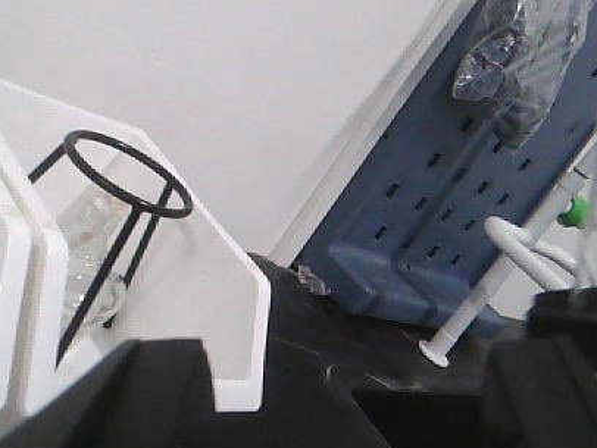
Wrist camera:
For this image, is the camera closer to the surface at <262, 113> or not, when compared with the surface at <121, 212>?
no
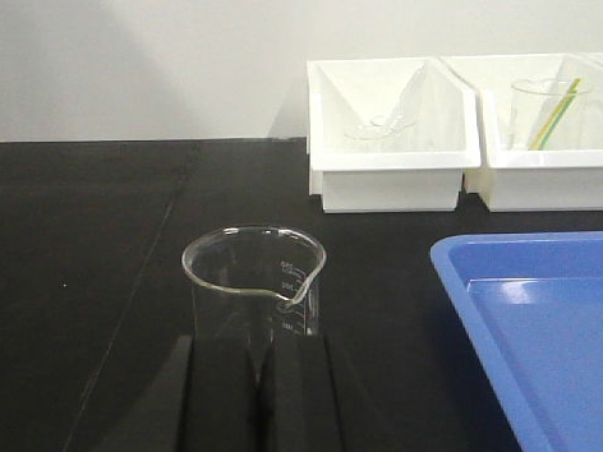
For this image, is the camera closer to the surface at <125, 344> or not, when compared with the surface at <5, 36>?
yes
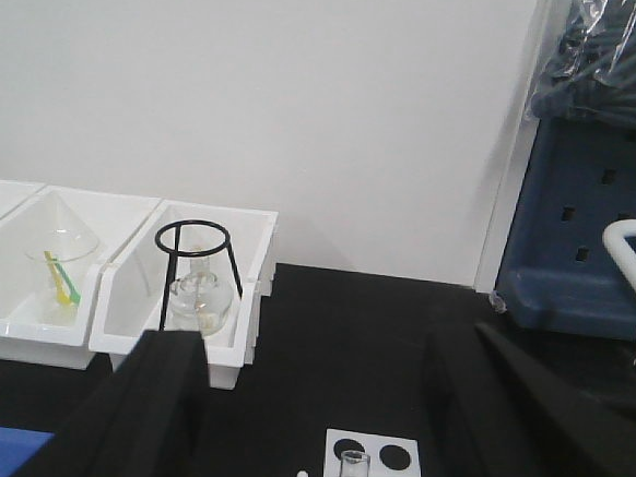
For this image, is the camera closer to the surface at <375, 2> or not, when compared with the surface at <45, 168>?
yes
